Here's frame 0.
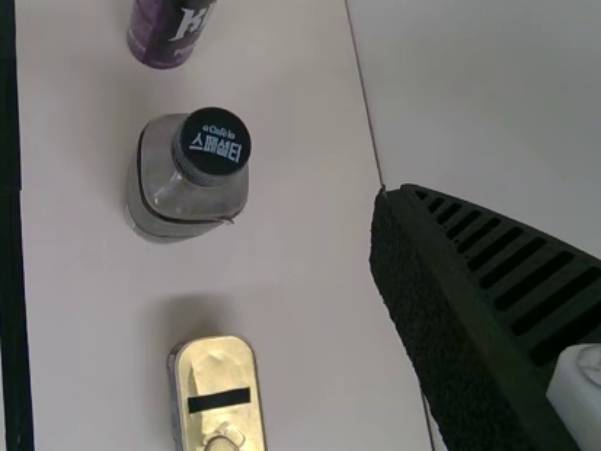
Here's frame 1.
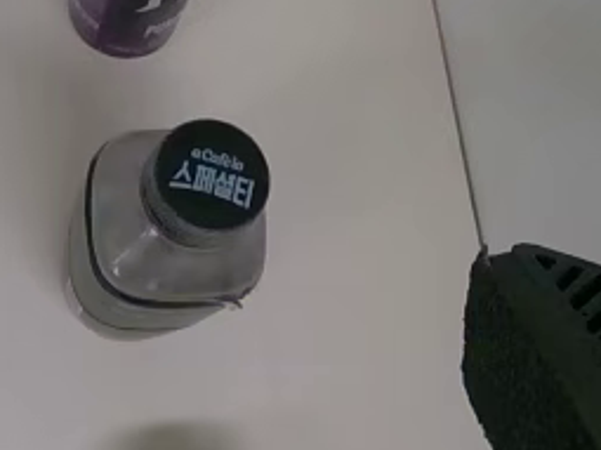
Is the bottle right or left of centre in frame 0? Left.
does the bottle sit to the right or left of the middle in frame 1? Left.
